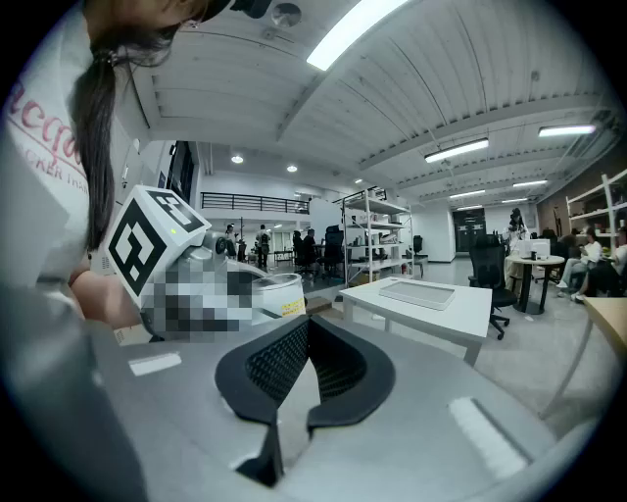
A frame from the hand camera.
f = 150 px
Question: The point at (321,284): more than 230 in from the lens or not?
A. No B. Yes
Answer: A. No

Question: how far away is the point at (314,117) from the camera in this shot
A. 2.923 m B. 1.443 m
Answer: B. 1.443 m

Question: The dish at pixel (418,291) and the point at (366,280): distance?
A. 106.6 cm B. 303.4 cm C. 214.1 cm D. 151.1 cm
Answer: D. 151.1 cm

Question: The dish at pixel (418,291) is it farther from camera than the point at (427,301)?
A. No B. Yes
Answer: B. Yes

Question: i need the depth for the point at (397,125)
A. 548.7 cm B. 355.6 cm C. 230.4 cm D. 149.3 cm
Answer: D. 149.3 cm

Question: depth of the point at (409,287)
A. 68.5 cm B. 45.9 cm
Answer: A. 68.5 cm

